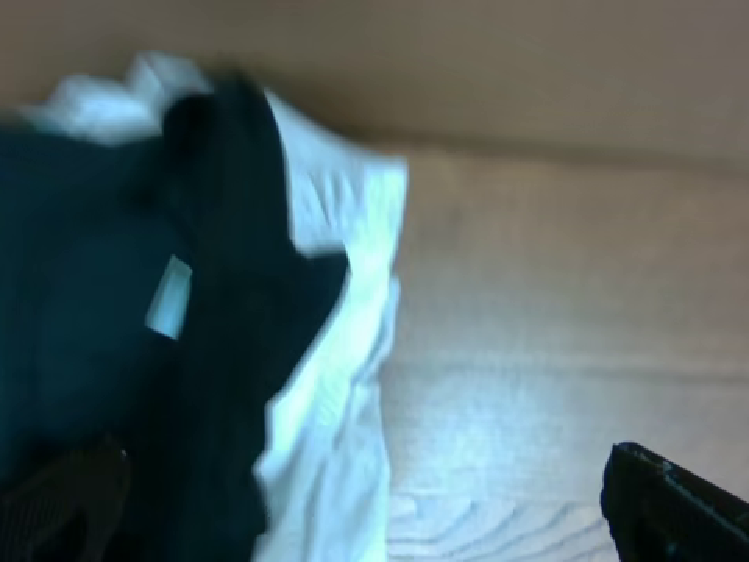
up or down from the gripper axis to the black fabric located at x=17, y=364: down
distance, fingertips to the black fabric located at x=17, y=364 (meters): 0.223
